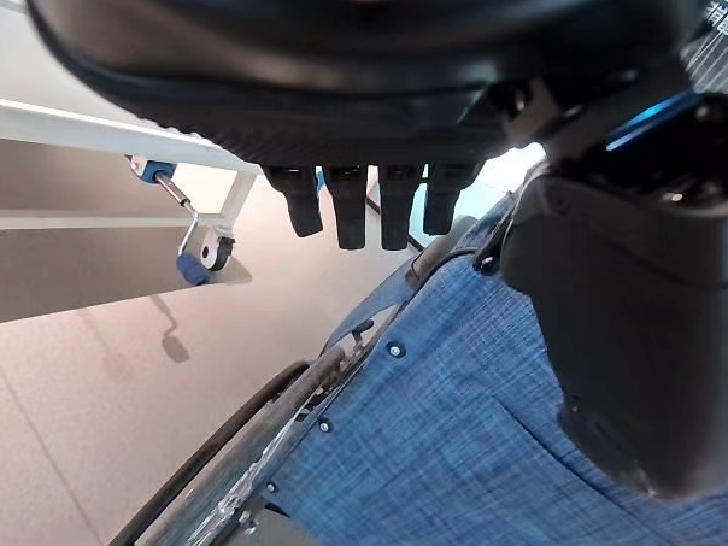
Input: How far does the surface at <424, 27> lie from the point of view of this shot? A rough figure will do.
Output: 0.04m
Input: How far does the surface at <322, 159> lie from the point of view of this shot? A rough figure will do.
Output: 0.07m
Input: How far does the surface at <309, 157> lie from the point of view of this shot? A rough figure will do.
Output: 0.06m
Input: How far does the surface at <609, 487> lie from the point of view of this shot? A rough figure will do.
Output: 0.35m
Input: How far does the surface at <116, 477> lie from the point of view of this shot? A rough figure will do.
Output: 0.49m
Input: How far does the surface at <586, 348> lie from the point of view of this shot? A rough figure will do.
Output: 0.06m
